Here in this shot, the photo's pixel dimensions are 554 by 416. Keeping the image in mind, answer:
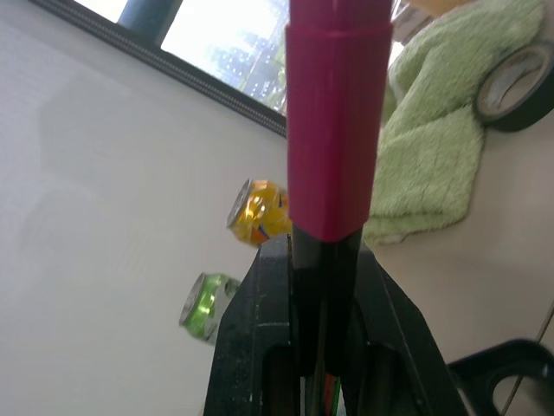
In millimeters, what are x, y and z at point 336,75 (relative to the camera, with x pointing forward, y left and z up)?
(46, -8, 18)

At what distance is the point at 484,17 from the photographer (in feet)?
0.73

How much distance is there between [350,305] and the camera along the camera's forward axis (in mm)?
65

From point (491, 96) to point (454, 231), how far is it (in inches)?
3.36

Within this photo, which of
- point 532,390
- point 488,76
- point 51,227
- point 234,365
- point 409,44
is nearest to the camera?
point 234,365

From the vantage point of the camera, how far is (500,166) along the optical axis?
0.644 feet

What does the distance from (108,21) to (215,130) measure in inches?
10.44

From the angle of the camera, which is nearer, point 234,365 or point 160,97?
point 234,365

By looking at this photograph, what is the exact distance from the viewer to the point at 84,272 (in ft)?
1.83

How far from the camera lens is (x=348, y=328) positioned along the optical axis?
6.7 cm

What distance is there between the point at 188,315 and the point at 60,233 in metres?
0.38

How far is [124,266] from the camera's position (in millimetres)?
575

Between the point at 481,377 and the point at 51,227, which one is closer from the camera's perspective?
the point at 481,377

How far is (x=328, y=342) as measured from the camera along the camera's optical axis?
0.07 meters

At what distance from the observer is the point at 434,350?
60 mm

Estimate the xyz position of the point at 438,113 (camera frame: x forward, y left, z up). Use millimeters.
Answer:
(225, -107, 63)

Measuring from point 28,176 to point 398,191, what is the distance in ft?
1.91

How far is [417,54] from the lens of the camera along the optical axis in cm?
24.8

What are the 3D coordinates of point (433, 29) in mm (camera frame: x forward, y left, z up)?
(255, -117, 135)

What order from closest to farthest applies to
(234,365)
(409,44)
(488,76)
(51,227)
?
(234,365) < (488,76) < (409,44) < (51,227)

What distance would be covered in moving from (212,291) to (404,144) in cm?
19.3

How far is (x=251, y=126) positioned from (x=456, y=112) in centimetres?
46.4

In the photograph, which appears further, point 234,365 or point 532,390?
point 532,390
